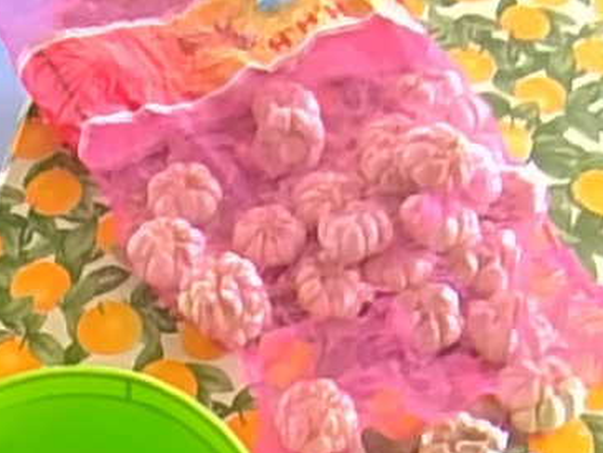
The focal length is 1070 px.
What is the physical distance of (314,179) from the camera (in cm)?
87.1

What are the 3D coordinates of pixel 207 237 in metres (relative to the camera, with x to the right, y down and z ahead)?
(-0.077, 0.009, 0.850)

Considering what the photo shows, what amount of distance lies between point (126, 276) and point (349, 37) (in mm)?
288

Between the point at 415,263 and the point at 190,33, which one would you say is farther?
the point at 190,33

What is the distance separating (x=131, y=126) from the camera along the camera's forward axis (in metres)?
0.89

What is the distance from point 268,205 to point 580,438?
290mm

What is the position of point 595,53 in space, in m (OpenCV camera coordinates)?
(0.268, -0.160, 1.053)

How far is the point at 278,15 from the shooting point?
93.2 cm

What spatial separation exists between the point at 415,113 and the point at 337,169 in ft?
0.25

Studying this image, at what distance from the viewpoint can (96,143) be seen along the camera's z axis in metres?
0.89

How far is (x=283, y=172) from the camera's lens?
87.2 cm

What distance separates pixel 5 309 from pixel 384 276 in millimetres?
287

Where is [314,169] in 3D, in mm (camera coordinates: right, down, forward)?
(8, -45, 874)

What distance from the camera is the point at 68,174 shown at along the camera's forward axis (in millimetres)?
875

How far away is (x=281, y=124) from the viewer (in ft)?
2.89

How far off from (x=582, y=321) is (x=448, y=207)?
0.13 meters

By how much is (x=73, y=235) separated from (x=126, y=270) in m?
0.06

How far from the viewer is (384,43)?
0.95 metres

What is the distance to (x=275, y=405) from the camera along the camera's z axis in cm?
76.2
